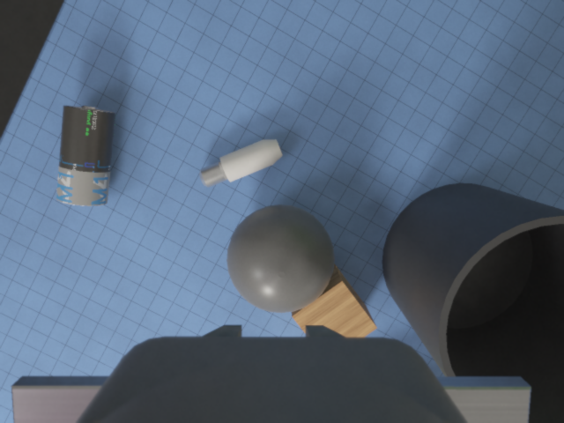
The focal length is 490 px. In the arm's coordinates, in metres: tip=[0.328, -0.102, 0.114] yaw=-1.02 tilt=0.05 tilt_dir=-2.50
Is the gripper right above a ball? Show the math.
Ball: pixel (280, 258)
Where the gripper would land: (273, 274)
Offset right in the image ≈ 0.003 m
Offset up in the image ≈ 0.007 m
Image right, in the arm's axes = (cos(yaw), sin(yaw)) = (cos(-1.02), sin(-1.02)) = (0.523, -0.852)
Image up, in the arm's axes = (-sin(yaw), cos(yaw)) = (0.852, 0.523)
Move = offset right × image right + offset up × image up = 0.003 × (0.523, -0.852) + 0.007 × (0.852, 0.523) = (0.008, 0.001) m
New position = tip + move = (0.328, -0.102) + (0.008, 0.001) = (0.336, -0.101) m
Distance to move = √(0.008² + 0.001²) = 0.008 m
Lined up (within 0.02 m)? 0.008 < 0.02, so yes
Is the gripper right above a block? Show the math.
Block: pixel (337, 309)
Where the gripper would land: (273, 274)
Offset right in the image ≈ 0.034 m
Offset up in the image ≈ -0.027 m
Image right, in the arm's axes = (cos(yaw), sin(yaw)) = (cos(-1.02), sin(-1.02)) = (0.523, -0.852)
Image up, in the arm's axes = (-sin(yaw), cos(yaw)) = (0.852, 0.523)
Move = offset right × image right + offset up × image up = 0.034 × (0.523, -0.852) + (-0.027) × (0.852, 0.523) = (-0.005, -0.043) m
New position = tip + move = (0.328, -0.102) + (-0.005, -0.043) = (0.323, -0.145) m
Distance to move = √((-0.005)² + (-0.043)²) = 0.043 m
Lined up (within 0.02 m)? 0.043 ≥ 0.02, so no
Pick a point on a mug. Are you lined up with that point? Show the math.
Mug: pixel (494, 295)
Where the gripper would land: (273, 274)
Offset right in the image ≈ 0.131 m
Offset up in the image ≈ -0.029 m
Image right, in the arm's axes = (cos(yaw), sin(yaw)) = (cos(-1.02), sin(-1.02)) = (0.523, -0.852)
Image up, in the arm's axes = (-sin(yaw), cos(yaw)) = (0.852, 0.523)
Move = offset right × image right + offset up × image up = 0.131 × (0.523, -0.852) + (-0.029) × (0.852, 0.523) = (0.044, -0.127) m
New position = tip + move = (0.328, -0.102) + (0.044, -0.127) = (0.372, -0.229) m
Distance to move = √(0.044² + (-0.127)²) = 0.134 m
Lined up (within 0.02 m)? 0.134 ≥ 0.02, so no
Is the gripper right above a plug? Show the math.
Plug: pixel (241, 162)
Where the gripper would land: (273, 274)
Offset right in the image ≈ -0.018 m
Offset up in the image ≈ 0.049 m
Image right, in the arm's axes = (cos(yaw), sin(yaw)) = (cos(-1.02), sin(-1.02)) = (0.523, -0.852)
Image up, in the arm's axes = (-sin(yaw), cos(yaw)) = (0.852, 0.523)
Move = offset right × image right + offset up × image up = -0.018 × (0.523, -0.852) + 0.049 × (0.852, 0.523) = (0.032, 0.041) m
New position = tip + move = (0.328, -0.102) + (0.032, 0.041) = (0.360, -0.061) m
Distance to move = √(0.032² + 0.041²) = 0.052 m
Lined up (within 0.02 m)? 0.052 ≥ 0.02, so no
